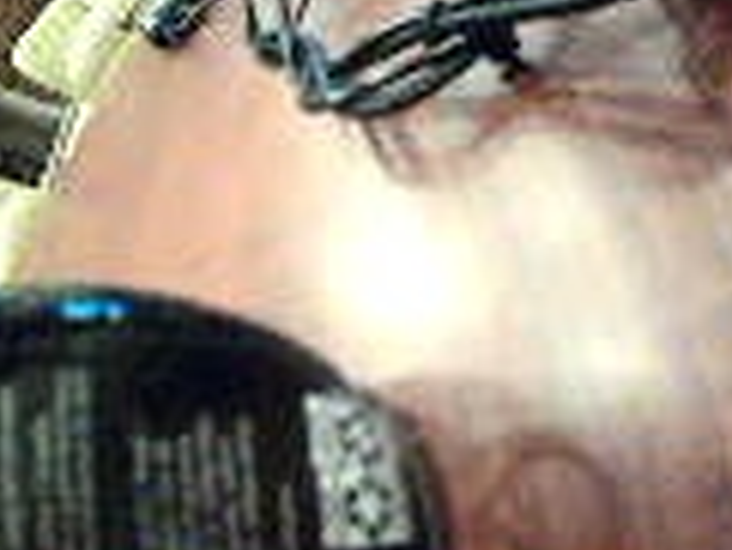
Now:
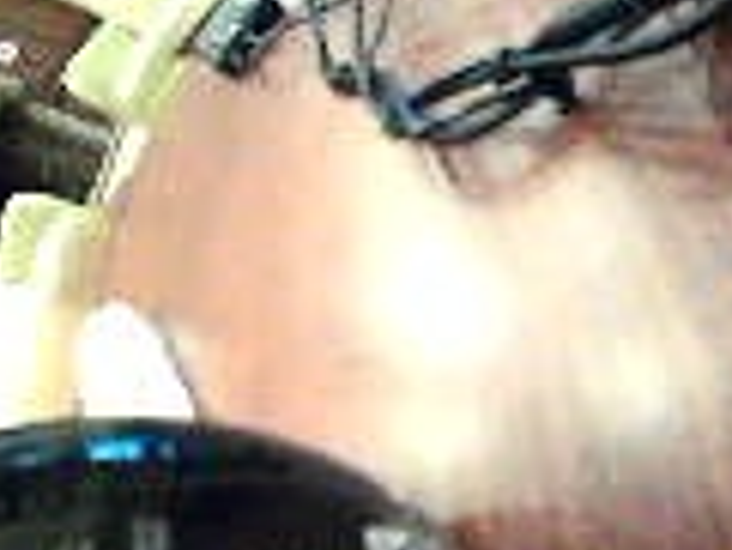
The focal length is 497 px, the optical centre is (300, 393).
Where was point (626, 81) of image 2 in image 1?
[581, 43]
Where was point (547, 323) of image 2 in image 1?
[484, 319]
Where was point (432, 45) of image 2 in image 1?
[367, 7]
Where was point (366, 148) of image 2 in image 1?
[294, 123]
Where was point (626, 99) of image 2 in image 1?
[581, 65]
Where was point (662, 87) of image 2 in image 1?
[625, 51]
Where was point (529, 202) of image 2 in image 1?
[465, 183]
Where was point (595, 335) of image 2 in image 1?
[539, 335]
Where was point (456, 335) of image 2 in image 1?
[383, 331]
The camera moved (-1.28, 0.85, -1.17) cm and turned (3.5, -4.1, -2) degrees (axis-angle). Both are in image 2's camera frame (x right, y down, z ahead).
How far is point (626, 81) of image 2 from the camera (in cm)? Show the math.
Match in image 1: (581, 43)
Lens distortion: too large to triangulate
Estimated depth ≈ 9.5 cm
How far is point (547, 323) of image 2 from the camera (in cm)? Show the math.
Match in image 1: (484, 319)
Lens distortion: too large to triangulate
Estimated depth ≈ 10.5 cm
